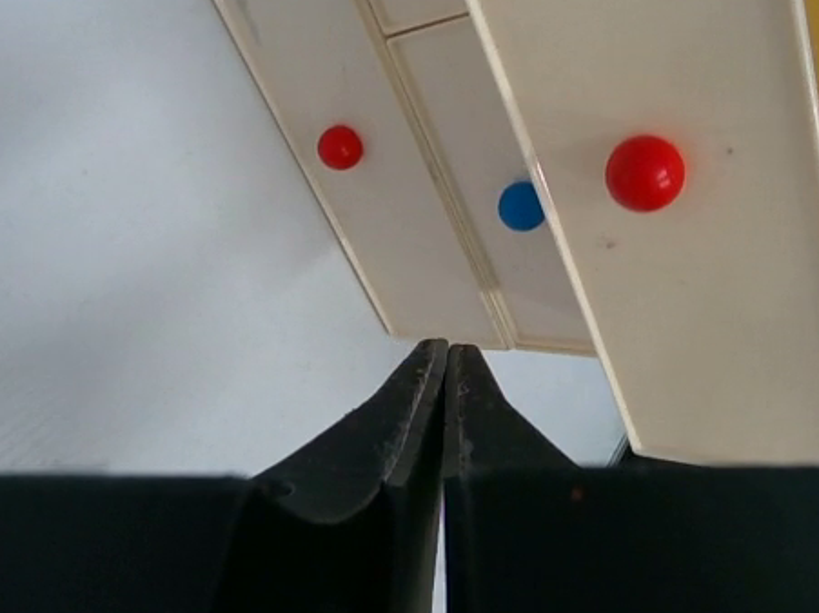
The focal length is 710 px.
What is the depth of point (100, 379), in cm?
26.5
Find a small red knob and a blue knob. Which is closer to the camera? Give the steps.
Small red knob: at (340, 145), depth ≈ 30.5 cm
Blue knob: at (522, 213), depth ≈ 27.6 cm
Depths: 27.6 < 30.5
Closer to the camera: blue knob
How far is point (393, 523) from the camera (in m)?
0.061
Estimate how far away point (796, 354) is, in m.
0.185
